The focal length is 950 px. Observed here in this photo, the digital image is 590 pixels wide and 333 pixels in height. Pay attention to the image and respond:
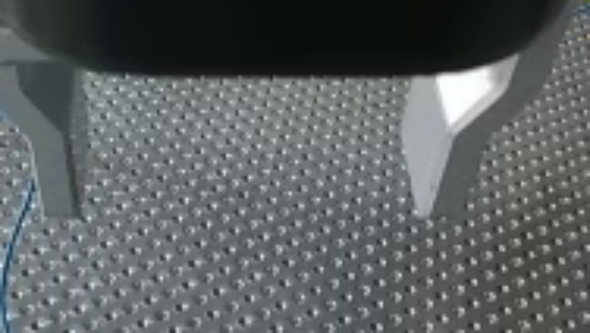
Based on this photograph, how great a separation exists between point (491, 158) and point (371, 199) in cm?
12.1

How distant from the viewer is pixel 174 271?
61.0cm

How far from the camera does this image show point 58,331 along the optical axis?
0.554 m

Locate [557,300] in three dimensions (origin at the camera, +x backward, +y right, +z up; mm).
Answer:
(-655, 170, -87)

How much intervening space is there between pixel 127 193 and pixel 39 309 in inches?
4.89

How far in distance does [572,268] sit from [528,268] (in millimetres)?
32

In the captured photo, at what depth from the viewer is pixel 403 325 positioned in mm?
610

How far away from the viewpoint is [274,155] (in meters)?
0.727

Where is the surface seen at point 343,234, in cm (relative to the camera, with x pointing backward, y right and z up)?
(-66.9, 3.3, -4.7)

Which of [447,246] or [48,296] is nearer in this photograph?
[48,296]

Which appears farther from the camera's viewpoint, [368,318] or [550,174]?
[550,174]

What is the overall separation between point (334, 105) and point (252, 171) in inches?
4.71

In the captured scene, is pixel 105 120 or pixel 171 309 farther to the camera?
pixel 105 120

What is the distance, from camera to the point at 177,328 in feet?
1.884

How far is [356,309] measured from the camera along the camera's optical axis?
614 millimetres

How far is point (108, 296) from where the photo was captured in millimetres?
584

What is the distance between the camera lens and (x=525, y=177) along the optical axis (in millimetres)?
757

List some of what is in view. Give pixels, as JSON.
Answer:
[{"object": "blue cable", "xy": [4, 290]}]
